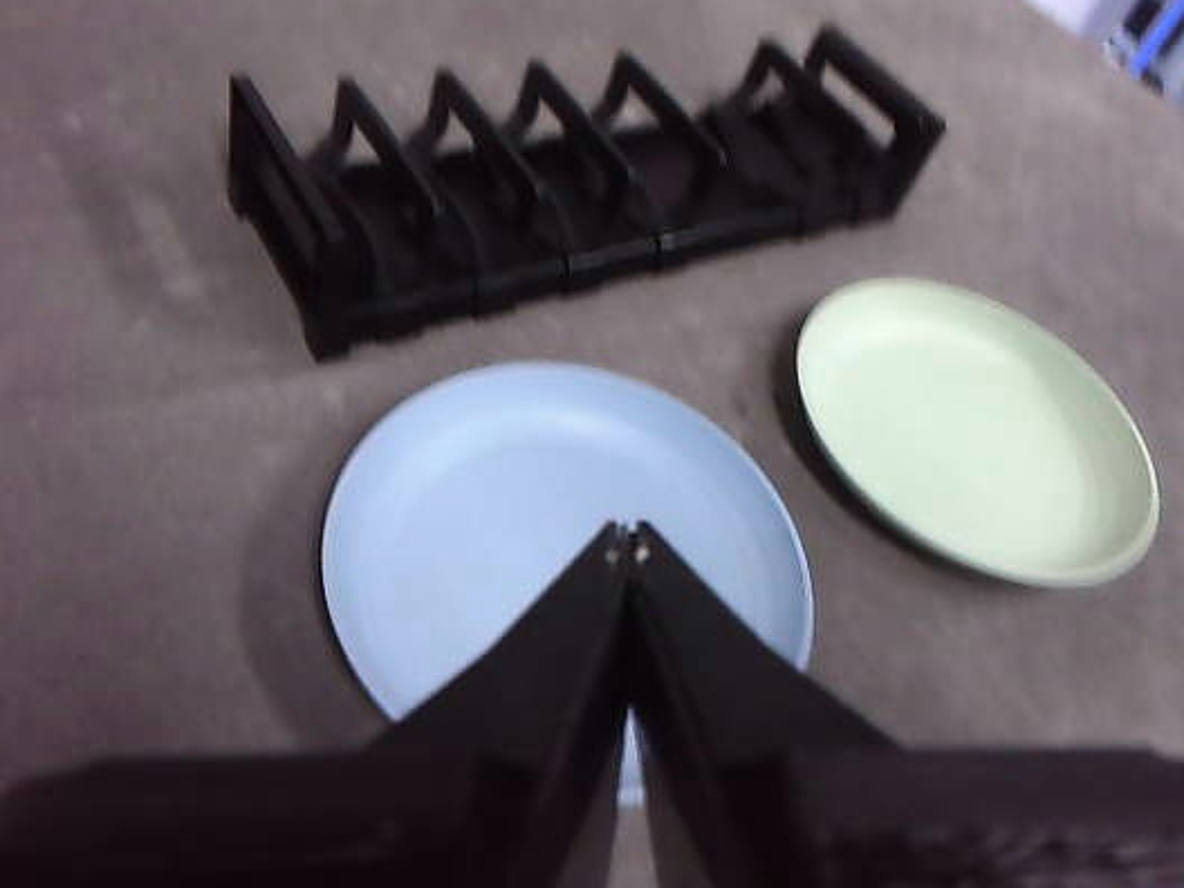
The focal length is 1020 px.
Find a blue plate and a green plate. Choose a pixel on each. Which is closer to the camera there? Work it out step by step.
Blue plate: pixel (546, 530), depth ≈ 44.3 cm
Green plate: pixel (974, 424), depth ≈ 56.1 cm
Compare the depths: 44.3 < 56.1
Answer: blue plate
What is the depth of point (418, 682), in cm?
38.0
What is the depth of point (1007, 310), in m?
0.610
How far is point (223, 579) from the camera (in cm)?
38.8
